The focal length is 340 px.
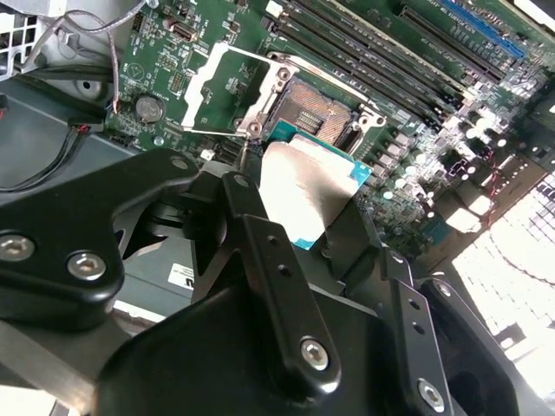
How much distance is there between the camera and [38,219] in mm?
65

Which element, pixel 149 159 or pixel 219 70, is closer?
pixel 149 159

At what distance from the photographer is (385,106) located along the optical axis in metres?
0.260

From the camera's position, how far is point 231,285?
0.259 ft

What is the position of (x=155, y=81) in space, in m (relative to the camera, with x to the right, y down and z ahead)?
(-0.091, -0.094, 0.257)

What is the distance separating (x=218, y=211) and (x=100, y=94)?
23.4 cm

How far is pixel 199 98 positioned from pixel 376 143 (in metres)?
0.144

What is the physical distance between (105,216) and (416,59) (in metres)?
0.234

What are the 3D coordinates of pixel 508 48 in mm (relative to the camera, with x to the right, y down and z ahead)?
(156, -106, 229)

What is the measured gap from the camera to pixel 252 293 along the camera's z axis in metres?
0.076

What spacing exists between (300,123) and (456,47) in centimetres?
11.8

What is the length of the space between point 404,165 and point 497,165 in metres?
0.070

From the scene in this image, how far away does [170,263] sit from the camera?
21.9 centimetres

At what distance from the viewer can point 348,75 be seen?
0.247 meters

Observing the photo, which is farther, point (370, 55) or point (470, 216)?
point (470, 216)

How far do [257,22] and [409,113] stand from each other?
5.14 inches

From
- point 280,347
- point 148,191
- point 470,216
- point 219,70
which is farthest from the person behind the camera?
point 470,216

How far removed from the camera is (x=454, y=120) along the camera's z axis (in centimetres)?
24.6

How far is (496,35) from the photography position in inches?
8.67

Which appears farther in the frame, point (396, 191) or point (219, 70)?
point (396, 191)

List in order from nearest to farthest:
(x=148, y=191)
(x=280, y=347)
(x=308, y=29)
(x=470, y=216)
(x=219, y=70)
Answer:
1. (x=280, y=347)
2. (x=148, y=191)
3. (x=308, y=29)
4. (x=219, y=70)
5. (x=470, y=216)

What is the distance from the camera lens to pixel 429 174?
290mm

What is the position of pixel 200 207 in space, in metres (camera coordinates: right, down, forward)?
(-0.023, 0.000, 0.106)
